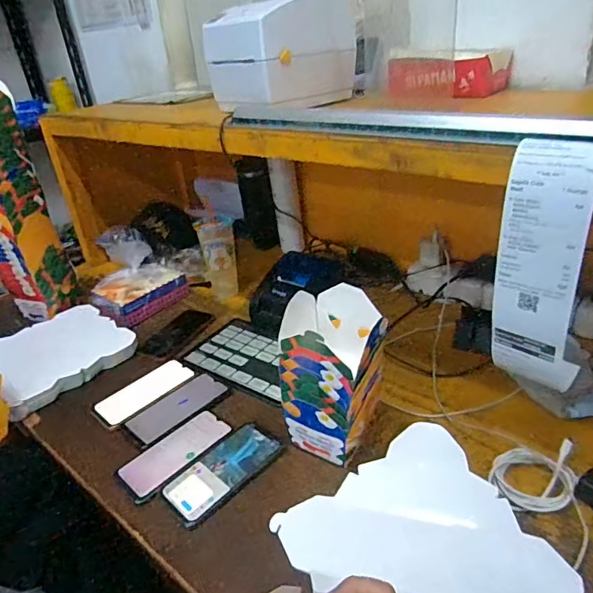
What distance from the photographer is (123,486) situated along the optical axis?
2.106 feet

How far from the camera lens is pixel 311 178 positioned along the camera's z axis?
1.167 metres

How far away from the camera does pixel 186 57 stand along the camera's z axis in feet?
4.522

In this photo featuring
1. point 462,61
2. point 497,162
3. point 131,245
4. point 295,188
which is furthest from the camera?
point 295,188

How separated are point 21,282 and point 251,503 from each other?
2.289ft

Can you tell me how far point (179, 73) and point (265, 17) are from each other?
2.550 ft

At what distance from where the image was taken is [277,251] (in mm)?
1282

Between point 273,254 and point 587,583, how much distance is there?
3.165 ft

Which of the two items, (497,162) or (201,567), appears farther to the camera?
(201,567)

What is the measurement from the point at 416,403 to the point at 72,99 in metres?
1.579

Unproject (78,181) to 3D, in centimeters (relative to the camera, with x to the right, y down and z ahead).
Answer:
(-55.1, -29.1, 120.9)

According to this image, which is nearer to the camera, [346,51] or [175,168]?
[346,51]

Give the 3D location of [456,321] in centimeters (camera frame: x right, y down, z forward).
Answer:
(28.2, 4.3, 83.9)

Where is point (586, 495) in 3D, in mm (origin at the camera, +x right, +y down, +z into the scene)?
(338, 232, 556)

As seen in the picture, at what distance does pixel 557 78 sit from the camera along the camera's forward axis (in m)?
0.770

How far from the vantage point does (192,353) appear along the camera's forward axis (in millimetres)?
897

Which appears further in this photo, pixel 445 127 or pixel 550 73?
pixel 550 73

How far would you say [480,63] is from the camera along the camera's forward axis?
0.743 m

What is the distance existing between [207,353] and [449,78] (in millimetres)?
632

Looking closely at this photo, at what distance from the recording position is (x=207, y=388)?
2.599 feet

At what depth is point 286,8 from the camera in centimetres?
74.0

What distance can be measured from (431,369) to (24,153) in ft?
2.784

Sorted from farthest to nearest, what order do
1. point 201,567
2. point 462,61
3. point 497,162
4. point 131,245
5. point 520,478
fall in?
point 131,245, point 462,61, point 520,478, point 201,567, point 497,162
